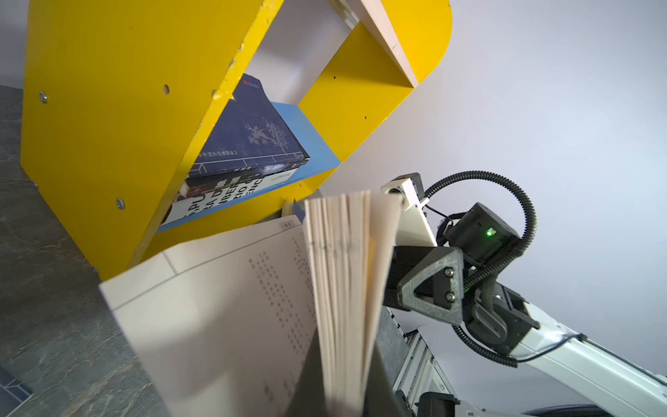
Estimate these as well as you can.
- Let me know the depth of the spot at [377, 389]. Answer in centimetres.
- 6.2 centimetres
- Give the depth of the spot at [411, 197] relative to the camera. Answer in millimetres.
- 255 millimetres
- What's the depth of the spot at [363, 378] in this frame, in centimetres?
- 6.2 centimetres
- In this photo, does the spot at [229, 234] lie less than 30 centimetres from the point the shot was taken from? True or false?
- true
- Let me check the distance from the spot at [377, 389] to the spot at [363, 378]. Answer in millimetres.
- 5 millimetres
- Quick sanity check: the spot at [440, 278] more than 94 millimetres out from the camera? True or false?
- true
